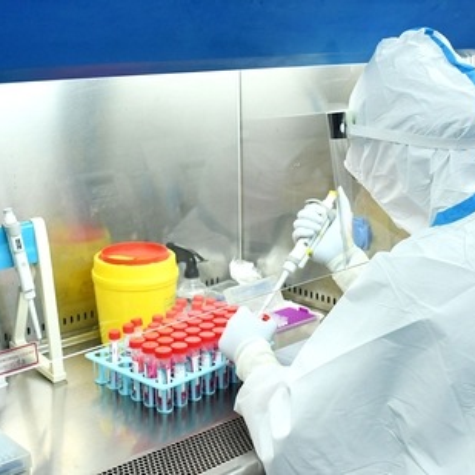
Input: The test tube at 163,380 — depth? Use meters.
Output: Roughly 1.91 metres.
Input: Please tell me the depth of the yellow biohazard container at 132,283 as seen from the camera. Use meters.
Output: Estimated at 2.08 metres.
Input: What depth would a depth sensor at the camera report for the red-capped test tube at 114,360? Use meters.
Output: That's 1.98 metres.
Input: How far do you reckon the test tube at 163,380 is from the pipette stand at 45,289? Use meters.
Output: Close to 0.28 metres.
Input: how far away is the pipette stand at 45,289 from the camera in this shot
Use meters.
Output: 2.01 metres, roughly.
